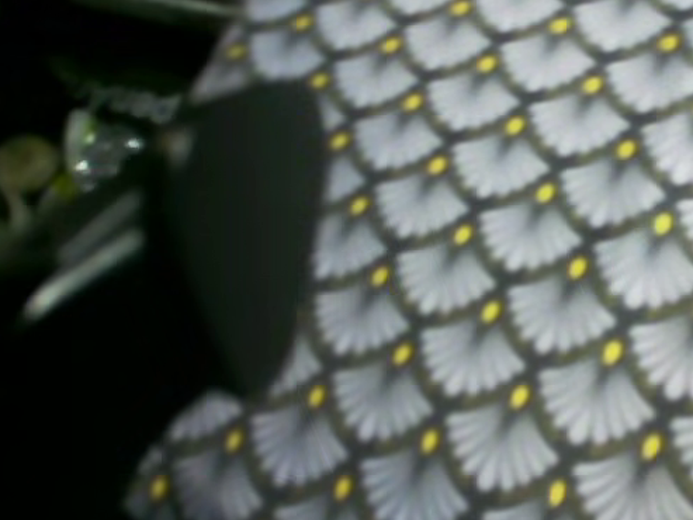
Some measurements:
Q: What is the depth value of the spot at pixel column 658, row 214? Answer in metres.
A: 0.213 m
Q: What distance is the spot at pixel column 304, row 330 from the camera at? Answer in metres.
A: 0.260 m
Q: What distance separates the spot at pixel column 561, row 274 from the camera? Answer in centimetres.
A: 22.3 cm
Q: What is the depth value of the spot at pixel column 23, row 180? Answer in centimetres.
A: 99.4 cm
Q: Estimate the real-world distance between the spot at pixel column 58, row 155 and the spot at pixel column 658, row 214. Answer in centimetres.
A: 87.1 cm
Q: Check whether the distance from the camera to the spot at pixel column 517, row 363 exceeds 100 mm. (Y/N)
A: Y
